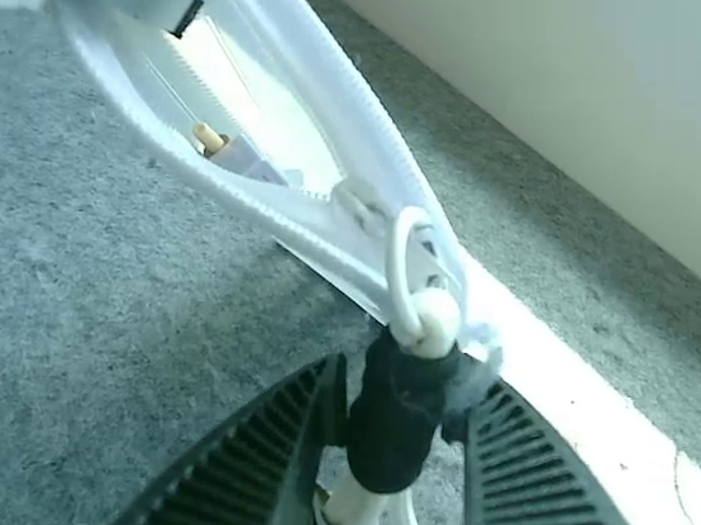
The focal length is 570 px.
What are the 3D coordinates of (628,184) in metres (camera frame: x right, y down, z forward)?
(0.225, -0.064, 0.452)

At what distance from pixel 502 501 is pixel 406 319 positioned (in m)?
0.033

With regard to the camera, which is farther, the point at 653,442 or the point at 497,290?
the point at 497,290

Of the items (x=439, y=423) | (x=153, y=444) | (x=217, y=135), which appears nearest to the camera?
(x=439, y=423)

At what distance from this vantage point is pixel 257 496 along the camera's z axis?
8.8 cm

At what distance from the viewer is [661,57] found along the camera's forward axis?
15.91 inches

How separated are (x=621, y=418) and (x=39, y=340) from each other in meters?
0.288

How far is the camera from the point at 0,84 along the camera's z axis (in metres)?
0.364

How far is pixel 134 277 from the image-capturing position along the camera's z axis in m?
0.285

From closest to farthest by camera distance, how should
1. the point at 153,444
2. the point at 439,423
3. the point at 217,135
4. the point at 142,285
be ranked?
the point at 439,423 → the point at 217,135 → the point at 153,444 → the point at 142,285

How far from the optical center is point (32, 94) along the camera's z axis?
36.6 cm

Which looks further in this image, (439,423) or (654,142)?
(654,142)

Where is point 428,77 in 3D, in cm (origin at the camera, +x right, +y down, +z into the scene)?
(7.5, -17.8, 54.6)

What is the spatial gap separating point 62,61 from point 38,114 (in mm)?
67

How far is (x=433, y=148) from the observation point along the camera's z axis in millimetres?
454

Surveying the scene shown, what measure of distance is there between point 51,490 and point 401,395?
0.164m

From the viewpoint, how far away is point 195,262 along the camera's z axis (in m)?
0.302

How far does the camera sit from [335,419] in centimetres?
11.7

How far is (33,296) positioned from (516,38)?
1.370 feet

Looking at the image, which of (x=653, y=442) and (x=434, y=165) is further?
(x=434, y=165)

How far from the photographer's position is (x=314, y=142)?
0.413m

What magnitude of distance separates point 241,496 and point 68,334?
0.646 feet

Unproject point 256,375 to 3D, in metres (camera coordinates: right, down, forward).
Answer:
(-0.043, 0.051, 0.263)
